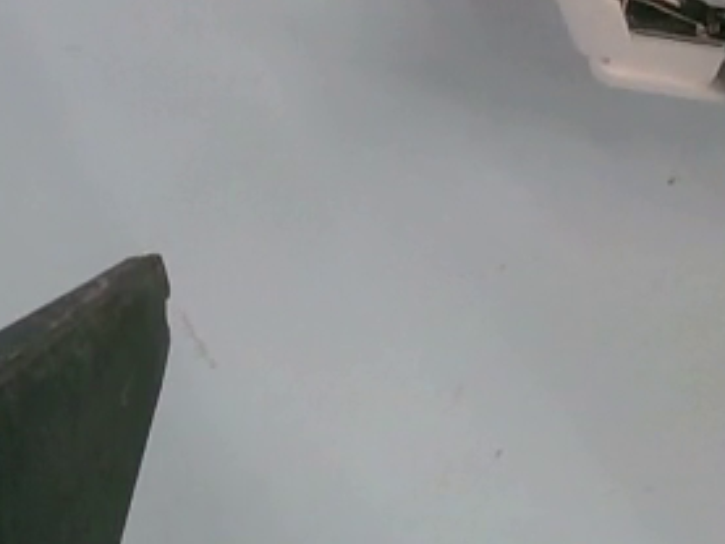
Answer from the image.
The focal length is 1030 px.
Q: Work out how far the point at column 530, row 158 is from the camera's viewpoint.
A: 0.407 meters
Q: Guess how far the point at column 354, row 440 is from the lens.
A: 0.387 meters
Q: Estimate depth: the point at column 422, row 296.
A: 0.398 meters
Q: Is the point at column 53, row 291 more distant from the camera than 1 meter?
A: No
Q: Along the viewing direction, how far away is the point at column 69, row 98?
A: 0.437 meters
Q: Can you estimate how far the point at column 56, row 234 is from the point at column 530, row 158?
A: 0.191 meters
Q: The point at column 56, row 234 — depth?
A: 0.421 meters
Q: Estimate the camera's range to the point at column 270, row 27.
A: 0.436 meters
